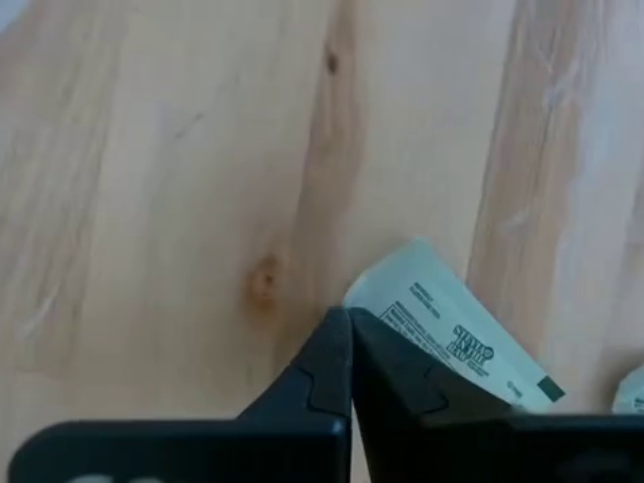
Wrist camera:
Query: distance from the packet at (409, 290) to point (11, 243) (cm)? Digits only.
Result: 9.2
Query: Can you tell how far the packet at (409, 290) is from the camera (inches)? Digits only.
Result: 4.3
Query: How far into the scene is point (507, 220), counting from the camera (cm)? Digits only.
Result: 11.4
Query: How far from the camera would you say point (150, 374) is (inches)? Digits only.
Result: 3.9
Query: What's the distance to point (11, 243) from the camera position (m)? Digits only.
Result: 0.091
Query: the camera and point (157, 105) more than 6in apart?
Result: No.
